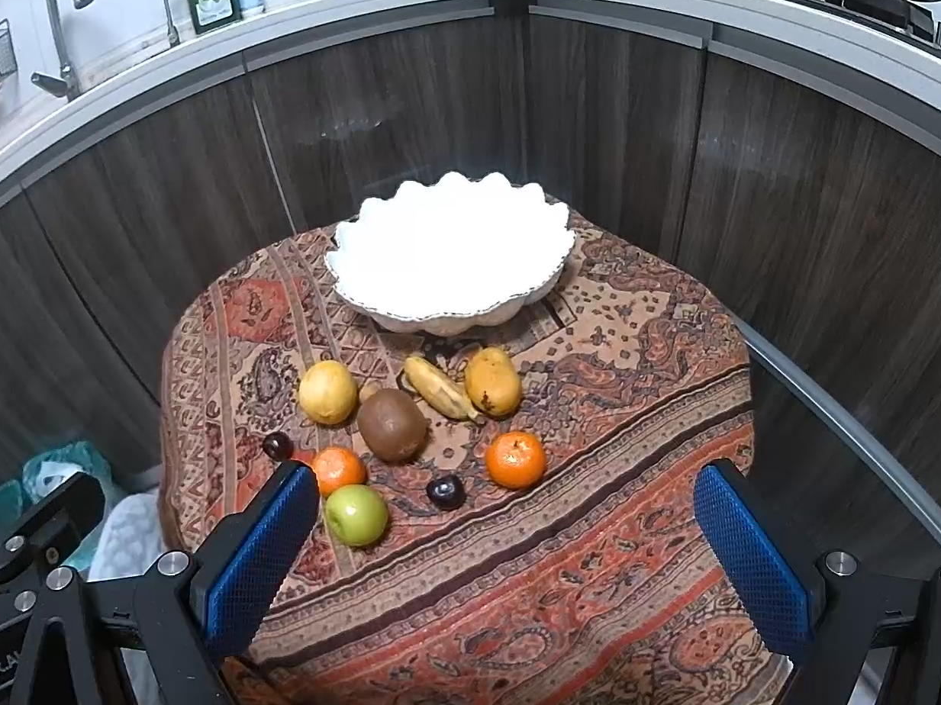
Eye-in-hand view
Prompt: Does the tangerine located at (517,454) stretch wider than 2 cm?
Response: Yes

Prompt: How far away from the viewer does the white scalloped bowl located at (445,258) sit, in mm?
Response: Close to 591 mm.

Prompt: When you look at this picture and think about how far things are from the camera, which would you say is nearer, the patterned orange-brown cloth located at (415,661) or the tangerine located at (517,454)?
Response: the patterned orange-brown cloth

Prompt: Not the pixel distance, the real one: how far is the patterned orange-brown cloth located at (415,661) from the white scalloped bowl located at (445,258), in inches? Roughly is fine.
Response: The distance is about 18 in.

